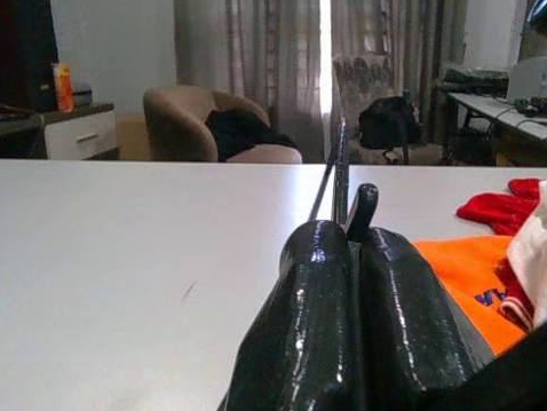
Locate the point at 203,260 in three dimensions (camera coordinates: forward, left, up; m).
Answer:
(0.424, 0.062, -0.049)

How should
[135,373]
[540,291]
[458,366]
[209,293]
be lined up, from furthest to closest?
1. [209,293]
2. [135,373]
3. [540,291]
4. [458,366]

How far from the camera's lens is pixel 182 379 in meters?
0.28

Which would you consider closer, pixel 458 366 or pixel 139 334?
pixel 458 366

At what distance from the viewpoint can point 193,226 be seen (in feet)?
1.66

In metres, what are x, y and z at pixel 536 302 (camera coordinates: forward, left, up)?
(0.234, -0.138, -0.051)

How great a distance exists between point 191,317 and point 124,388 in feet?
0.25

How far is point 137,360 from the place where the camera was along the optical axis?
0.29m

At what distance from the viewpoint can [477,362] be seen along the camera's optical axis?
6.4 cm

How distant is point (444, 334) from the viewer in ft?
0.21

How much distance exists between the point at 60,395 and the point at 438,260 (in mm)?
240

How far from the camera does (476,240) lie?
13.42 inches

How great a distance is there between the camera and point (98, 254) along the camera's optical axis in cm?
44.0

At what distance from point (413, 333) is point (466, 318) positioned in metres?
0.01

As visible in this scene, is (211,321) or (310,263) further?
(211,321)

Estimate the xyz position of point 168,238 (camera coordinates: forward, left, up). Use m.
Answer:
(0.473, 0.102, -0.033)

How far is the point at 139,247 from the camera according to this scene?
1.484 feet

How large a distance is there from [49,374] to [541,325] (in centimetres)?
28.8

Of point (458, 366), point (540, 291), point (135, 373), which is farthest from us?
point (135, 373)

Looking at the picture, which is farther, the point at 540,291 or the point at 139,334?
the point at 139,334

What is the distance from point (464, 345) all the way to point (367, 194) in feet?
0.13

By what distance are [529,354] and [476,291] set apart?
0.778 ft

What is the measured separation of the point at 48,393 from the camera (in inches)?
10.56
